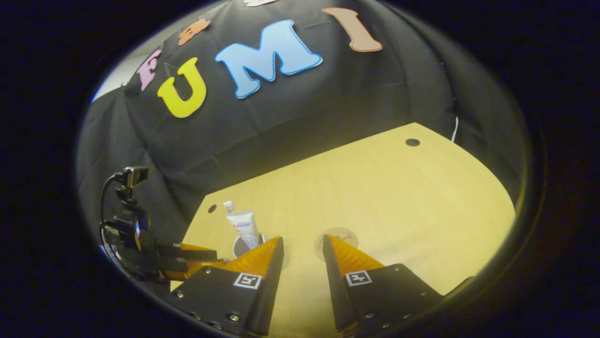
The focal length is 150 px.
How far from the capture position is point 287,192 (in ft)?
1.61

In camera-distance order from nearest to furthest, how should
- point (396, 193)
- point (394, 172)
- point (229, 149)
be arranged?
point (396, 193) → point (394, 172) → point (229, 149)

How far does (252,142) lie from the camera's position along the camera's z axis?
1.991 feet

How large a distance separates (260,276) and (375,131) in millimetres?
665

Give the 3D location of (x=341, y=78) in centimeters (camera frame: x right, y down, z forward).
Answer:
(14.8, -38.8, 43.1)

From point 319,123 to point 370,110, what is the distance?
0.22m

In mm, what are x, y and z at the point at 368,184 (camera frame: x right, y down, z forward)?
(182, 36, 377)

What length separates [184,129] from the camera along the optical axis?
55.0 centimetres

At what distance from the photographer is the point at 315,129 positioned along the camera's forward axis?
567 millimetres

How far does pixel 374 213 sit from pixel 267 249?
0.874ft

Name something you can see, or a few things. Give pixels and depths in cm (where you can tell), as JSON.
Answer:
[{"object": "coaster", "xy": [340, 233], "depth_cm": 28.7}, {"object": "cup", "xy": [243, 244]}]

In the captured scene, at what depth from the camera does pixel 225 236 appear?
403 millimetres

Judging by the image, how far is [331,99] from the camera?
0.49m

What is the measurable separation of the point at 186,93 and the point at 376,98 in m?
0.82

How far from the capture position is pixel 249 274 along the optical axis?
0.228ft

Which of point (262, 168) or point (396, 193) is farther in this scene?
point (262, 168)

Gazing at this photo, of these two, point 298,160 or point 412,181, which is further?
point 298,160

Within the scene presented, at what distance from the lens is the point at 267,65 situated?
0.40 meters
